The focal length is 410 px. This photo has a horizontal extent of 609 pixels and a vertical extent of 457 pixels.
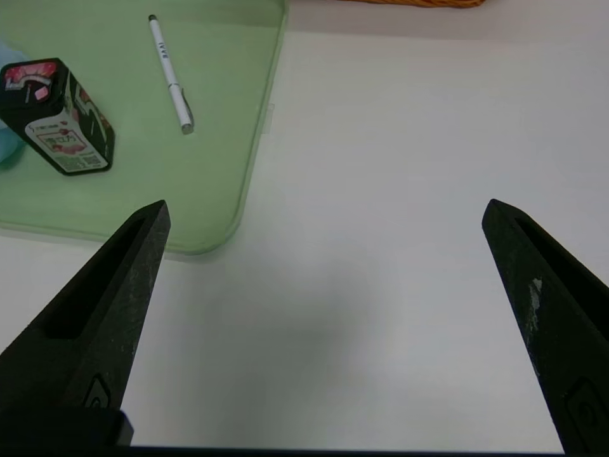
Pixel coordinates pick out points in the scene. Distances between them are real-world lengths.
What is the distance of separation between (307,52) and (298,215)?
154mm

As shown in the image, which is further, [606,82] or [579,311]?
[606,82]

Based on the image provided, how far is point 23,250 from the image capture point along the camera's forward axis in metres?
0.292

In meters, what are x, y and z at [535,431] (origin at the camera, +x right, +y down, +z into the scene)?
(0.131, 0.115, 0.236)

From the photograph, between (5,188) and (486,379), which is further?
(5,188)

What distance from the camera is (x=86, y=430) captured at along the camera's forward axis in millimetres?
53

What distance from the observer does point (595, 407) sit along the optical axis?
0.236ft

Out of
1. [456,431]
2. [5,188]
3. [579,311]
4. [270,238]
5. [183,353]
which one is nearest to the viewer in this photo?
[579,311]

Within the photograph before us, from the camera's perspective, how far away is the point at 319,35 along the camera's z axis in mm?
362

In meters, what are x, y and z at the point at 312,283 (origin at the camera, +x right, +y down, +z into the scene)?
(0.005, 0.037, 0.275)

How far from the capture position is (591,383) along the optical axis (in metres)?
0.073

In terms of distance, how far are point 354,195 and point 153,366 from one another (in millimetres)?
178

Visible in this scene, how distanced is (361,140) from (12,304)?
278 mm

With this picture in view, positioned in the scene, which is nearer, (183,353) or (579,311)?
(579,311)

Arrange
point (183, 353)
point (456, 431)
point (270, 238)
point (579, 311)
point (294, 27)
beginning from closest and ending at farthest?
point (579, 311), point (456, 431), point (183, 353), point (270, 238), point (294, 27)

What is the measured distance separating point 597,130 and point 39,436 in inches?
14.85

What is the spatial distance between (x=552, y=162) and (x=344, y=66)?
17.6cm

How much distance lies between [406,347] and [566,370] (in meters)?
0.184

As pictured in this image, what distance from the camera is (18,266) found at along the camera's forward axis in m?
0.287

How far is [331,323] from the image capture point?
0.264 m

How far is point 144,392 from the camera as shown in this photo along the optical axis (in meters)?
0.252

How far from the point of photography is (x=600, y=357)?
7.0 cm

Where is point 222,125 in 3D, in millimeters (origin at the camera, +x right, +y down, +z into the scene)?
(-65, -82, 324)
